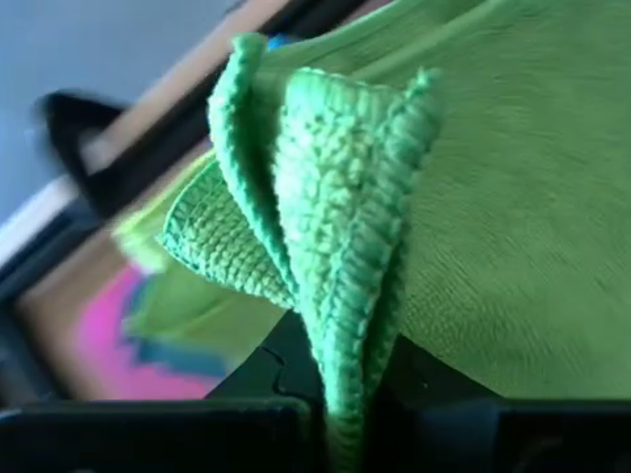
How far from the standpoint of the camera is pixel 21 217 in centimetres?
26.4

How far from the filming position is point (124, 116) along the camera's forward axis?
24.6 cm

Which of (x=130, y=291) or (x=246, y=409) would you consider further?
(x=130, y=291)

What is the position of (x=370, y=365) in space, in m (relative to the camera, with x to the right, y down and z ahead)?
(0.009, 0.021, 0.068)

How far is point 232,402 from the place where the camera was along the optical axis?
0.114 feet

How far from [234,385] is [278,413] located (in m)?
0.029

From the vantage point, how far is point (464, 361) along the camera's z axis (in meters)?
0.159

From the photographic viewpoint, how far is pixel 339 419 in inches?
2.45

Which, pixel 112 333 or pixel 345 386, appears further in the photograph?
pixel 112 333

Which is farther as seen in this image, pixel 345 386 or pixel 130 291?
pixel 130 291

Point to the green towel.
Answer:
[500,224]

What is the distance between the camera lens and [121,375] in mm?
261

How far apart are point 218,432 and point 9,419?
0.017 meters

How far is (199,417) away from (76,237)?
0.863 ft

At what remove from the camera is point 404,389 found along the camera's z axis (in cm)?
6.1

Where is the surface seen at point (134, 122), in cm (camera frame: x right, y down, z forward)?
(-10.7, -6.7, 24.5)

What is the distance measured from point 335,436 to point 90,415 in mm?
39

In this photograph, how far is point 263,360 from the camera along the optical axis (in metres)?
0.069
